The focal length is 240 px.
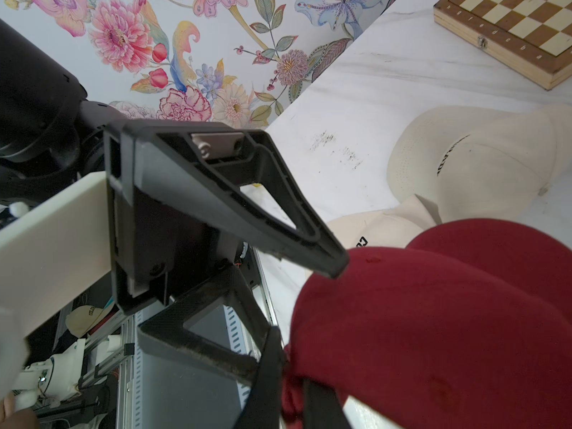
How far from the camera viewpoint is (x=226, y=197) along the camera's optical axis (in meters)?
0.077

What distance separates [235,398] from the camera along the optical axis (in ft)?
1.549

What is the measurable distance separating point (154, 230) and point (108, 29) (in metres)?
0.568

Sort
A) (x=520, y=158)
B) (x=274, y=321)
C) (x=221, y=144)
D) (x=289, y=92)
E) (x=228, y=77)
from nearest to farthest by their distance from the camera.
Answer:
(x=221, y=144) → (x=520, y=158) → (x=274, y=321) → (x=228, y=77) → (x=289, y=92)

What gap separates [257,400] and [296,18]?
672mm

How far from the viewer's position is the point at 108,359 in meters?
0.769

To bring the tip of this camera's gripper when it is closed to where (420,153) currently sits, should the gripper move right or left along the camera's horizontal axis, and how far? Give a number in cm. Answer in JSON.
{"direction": "right", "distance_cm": 21.6}

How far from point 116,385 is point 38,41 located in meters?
0.815

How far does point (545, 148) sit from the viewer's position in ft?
0.764

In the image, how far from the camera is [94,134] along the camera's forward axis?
13.8cm

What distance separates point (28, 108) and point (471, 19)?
55.1 cm

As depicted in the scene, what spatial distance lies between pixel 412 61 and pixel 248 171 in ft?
1.622

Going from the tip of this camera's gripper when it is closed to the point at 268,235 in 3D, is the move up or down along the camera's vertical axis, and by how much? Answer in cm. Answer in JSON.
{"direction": "up", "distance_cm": 4.1}

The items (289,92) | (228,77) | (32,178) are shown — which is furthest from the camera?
(289,92)

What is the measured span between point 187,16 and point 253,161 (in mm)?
542

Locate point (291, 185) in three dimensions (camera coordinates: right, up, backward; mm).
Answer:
(2, 12, -106)

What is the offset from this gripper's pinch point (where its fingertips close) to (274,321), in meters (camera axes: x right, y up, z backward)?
(-0.024, -0.145, -0.374)

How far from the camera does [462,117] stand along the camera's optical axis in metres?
0.367

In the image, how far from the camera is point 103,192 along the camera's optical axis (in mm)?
102

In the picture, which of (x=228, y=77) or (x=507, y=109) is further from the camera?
(x=228, y=77)

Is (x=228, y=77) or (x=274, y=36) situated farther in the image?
(x=228, y=77)

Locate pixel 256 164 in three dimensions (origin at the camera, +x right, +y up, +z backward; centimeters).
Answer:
(-1.4, 2.2, -11.4)

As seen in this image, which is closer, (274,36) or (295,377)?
(295,377)

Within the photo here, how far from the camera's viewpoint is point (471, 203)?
0.258 metres

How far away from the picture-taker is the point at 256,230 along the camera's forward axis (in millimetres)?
75

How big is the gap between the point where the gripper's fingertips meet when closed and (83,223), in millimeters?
97

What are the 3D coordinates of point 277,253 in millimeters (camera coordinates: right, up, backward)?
(-3, -11, -77)
